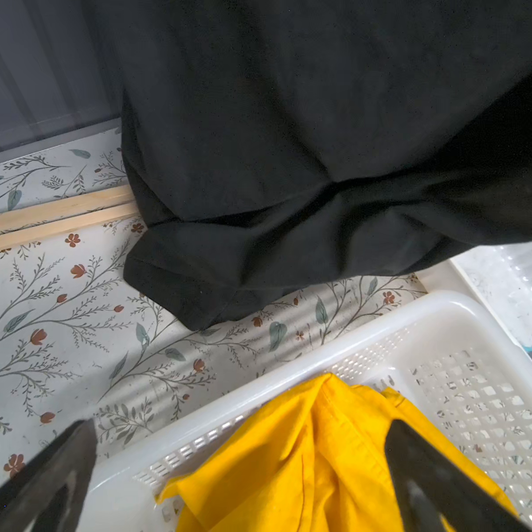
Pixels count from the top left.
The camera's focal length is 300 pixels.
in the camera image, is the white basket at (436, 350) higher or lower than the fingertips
The white basket at (436, 350) is higher in the camera image.
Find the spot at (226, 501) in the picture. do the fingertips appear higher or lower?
In the picture, the fingertips appear higher than the spot at (226, 501).
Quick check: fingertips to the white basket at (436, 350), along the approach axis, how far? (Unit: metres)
0.153 meters in the pointing direction.
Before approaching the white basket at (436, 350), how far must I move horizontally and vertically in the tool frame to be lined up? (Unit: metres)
Shift 0.187 meters right and 0.104 meters down.
